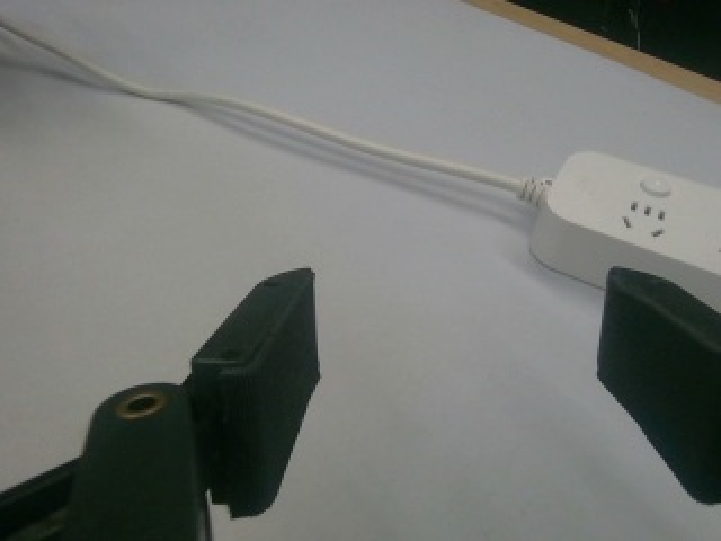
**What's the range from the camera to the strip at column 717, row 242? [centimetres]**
~19.9 centimeters

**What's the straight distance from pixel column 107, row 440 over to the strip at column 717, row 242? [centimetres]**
~23.4 centimeters

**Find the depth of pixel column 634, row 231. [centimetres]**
~20.4 centimeters

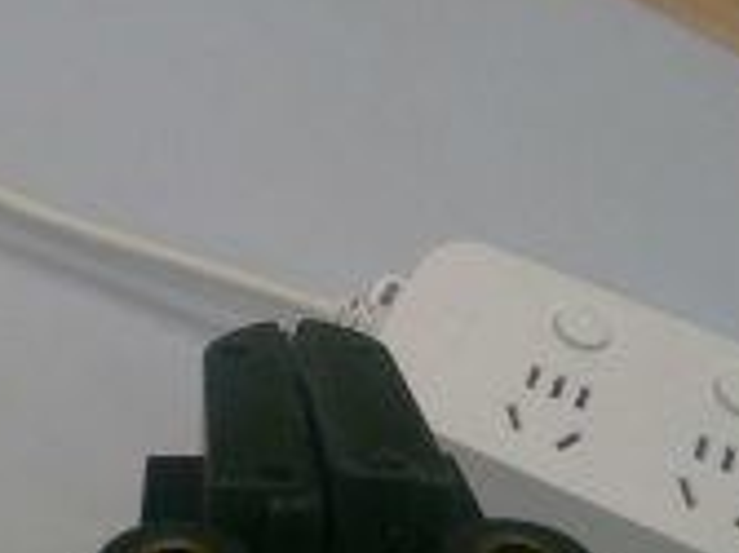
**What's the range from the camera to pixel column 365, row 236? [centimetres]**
~31.8 centimeters

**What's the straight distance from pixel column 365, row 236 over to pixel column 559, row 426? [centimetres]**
~10.3 centimeters

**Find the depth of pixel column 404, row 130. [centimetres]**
~35.8 centimeters

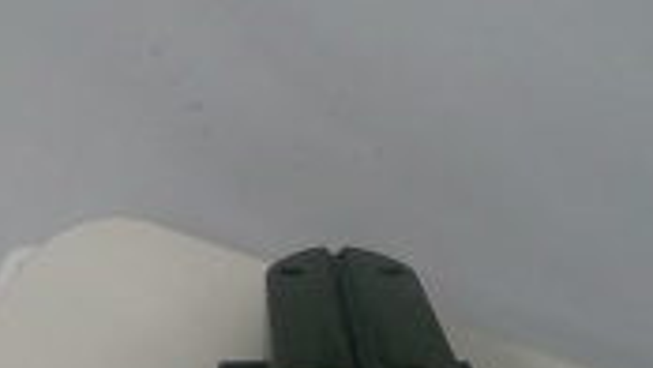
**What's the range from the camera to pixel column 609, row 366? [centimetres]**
~14.7 centimeters

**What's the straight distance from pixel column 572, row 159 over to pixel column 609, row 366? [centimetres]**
~4.1 centimeters

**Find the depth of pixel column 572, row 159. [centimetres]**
~16.5 centimeters

